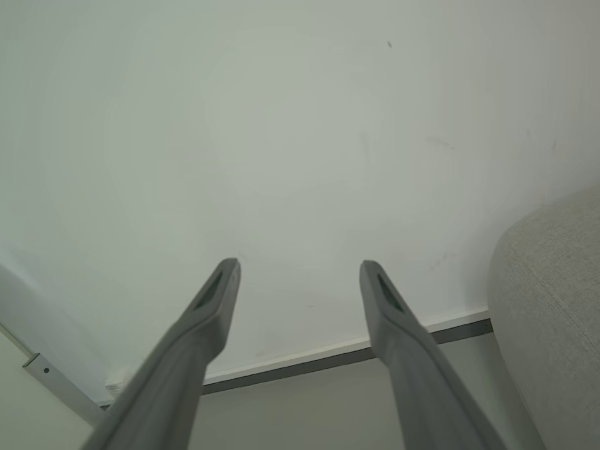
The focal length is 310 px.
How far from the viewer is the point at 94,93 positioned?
0.560 metres

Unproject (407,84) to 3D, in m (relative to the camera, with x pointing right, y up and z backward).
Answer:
(0.163, 0.215, -0.475)

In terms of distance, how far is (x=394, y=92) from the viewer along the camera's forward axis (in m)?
0.483

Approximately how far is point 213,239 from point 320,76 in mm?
376

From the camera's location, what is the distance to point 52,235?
716 millimetres

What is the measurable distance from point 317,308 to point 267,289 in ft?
0.402

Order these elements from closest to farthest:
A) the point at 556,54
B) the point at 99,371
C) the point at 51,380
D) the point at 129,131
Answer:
the point at 556,54, the point at 129,131, the point at 51,380, the point at 99,371

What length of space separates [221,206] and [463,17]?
0.495m

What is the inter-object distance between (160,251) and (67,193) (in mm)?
231

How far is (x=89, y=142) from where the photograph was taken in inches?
23.68

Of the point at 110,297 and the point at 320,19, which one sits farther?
the point at 110,297

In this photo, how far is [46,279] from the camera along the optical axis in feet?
2.580

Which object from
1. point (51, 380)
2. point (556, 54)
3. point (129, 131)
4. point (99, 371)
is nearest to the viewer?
point (556, 54)

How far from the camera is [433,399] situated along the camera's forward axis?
0.060 meters

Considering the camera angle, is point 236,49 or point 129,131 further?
point 129,131

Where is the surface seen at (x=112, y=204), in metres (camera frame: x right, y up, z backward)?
(-0.403, 0.043, -0.654)

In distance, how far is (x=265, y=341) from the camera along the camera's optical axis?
2.475ft

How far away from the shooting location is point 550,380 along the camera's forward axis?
26.0cm

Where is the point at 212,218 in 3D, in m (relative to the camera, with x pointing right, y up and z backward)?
(-0.180, 0.013, -0.629)

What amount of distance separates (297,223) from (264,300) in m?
0.217

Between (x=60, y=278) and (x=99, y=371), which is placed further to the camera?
(x=99, y=371)

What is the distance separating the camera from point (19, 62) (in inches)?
21.86

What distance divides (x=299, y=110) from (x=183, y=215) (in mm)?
318
